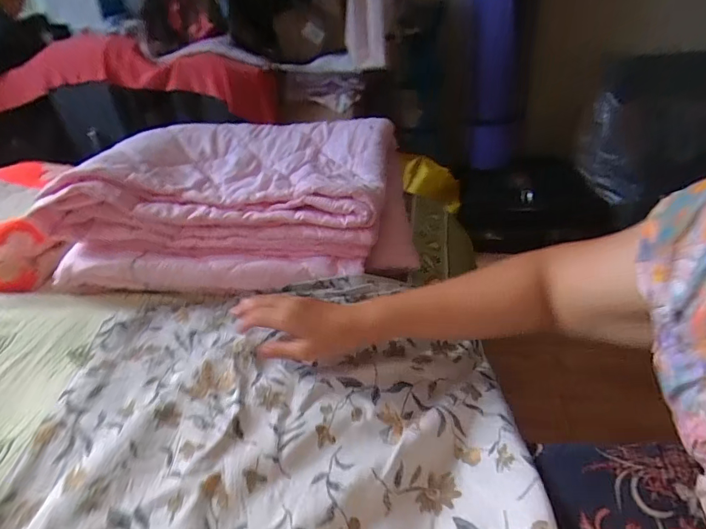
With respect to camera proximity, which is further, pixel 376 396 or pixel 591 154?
pixel 591 154

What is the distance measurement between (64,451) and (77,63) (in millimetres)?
1310

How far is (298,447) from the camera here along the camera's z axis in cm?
39.8

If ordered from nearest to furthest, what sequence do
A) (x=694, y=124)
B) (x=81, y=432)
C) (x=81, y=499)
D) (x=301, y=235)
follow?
(x=81, y=499) → (x=81, y=432) → (x=301, y=235) → (x=694, y=124)

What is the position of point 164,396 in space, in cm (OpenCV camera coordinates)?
(-21.3, 15.0, 44.6)

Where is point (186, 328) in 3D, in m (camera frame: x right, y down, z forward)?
(-0.228, 0.088, 0.540)

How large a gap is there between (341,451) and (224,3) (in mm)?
1355

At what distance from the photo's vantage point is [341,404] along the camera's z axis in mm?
438

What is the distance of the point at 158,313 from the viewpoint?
568 mm

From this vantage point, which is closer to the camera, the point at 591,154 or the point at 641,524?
the point at 641,524

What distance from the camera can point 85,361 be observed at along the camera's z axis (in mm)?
497

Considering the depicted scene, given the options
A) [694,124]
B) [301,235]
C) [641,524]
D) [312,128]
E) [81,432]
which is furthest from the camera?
[694,124]

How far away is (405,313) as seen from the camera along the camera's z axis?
439 mm

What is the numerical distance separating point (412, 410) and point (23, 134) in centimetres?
172.5

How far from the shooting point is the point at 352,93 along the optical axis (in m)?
1.305

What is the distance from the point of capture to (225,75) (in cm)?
127.3

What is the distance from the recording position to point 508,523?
326 millimetres

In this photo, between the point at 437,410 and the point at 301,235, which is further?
the point at 301,235

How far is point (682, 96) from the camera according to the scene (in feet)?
4.020

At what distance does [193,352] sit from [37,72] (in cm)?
141.3

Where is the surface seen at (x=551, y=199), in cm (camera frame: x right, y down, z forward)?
(69.5, -22.9, 137.9)

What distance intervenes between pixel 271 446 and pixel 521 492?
234 mm

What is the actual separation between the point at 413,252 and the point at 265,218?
233 millimetres
